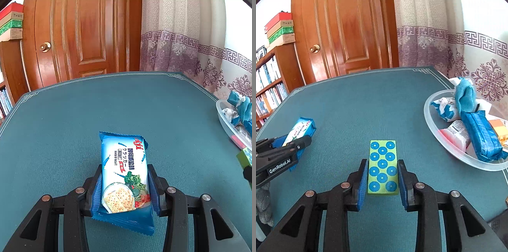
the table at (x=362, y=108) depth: 29.1 centimetres
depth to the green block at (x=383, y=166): 11.3 centimetres
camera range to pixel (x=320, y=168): 17.5 centimetres
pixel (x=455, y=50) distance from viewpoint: 37.6 centimetres
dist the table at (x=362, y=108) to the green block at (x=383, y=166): 20.3 centimetres
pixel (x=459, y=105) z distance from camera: 17.1 centimetres
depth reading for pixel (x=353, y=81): 43.6 centimetres
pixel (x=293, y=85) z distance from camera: 71.1 centimetres
